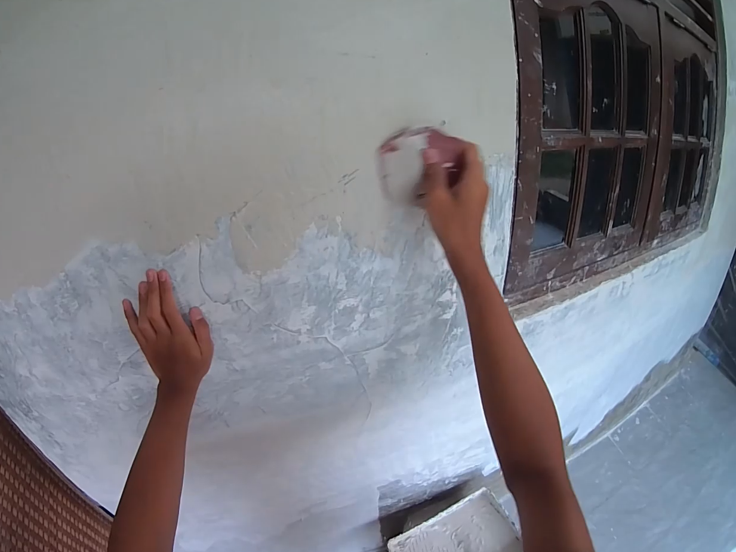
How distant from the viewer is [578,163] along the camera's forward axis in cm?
57.2

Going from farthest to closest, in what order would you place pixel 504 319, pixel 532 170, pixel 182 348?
pixel 532 170 → pixel 182 348 → pixel 504 319

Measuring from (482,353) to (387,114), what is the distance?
0.278 m

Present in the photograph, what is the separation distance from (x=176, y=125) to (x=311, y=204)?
0.173 metres

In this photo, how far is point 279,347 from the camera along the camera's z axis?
48.8 cm

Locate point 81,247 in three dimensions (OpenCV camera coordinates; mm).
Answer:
(-327, -33, 327)

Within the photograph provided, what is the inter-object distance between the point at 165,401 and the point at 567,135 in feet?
2.402

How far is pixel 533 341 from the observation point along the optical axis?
70.3cm

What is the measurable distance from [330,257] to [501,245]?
0.270 metres

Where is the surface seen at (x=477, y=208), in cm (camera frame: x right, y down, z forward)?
(11.8, -7.1, 37.6)

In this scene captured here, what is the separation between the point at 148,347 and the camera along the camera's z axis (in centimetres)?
39.6

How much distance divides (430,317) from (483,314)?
20.0cm

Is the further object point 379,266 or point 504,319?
point 379,266

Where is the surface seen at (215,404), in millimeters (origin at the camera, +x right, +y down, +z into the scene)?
(-232, 202, 509)

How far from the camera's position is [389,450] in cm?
73.7

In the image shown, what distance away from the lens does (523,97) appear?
46.6 cm

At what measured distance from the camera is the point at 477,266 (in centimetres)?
36.2

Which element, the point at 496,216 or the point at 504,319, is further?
the point at 496,216

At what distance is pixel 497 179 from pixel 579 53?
31.5 cm

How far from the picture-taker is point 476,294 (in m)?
0.362

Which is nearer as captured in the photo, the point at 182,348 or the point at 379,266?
the point at 182,348

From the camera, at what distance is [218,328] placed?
44.0 centimetres

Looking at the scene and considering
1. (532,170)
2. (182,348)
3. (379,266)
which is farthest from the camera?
(532,170)
